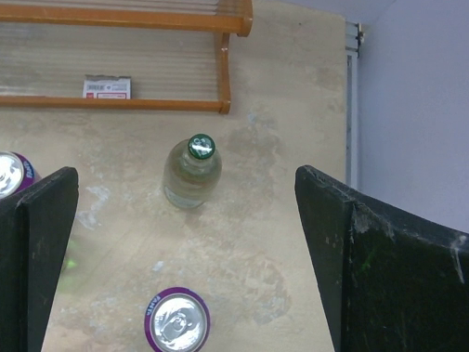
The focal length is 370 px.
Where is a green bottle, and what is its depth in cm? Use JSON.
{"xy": [194, 163], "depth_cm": 36.7}
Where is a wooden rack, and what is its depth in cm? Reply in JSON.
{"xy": [184, 4], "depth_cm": 62.9}
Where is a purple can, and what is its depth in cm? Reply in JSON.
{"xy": [0, 175], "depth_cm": 38.3}
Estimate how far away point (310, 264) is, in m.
0.494
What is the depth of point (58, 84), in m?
0.557
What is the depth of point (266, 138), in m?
0.561
